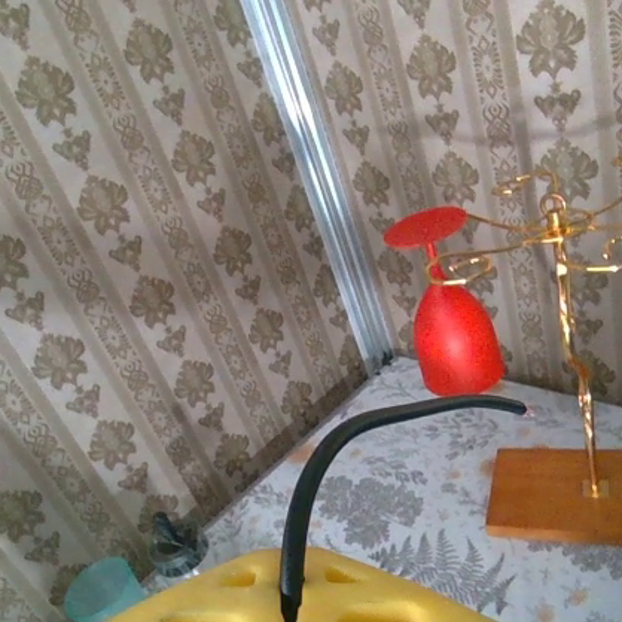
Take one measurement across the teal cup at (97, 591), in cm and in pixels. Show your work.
Physical span ≈ 7.8 cm
Edge pixels: (65, 609), (132, 573)
Apparent span = sqrt((132 - 65)^2 + (609 - 573)^2) = 76 px
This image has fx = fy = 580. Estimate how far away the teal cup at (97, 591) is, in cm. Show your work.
Depth = focal length * physical span / apparent span = 580 * 7.8 / 76 = 59.5 cm
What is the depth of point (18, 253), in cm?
64.9
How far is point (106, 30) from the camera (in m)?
0.665
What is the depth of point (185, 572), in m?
0.621
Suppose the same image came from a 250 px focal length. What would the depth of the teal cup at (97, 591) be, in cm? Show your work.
Depth = focal length * physical span / apparent span = 250 * 7.8 / 76 = 25.7 cm
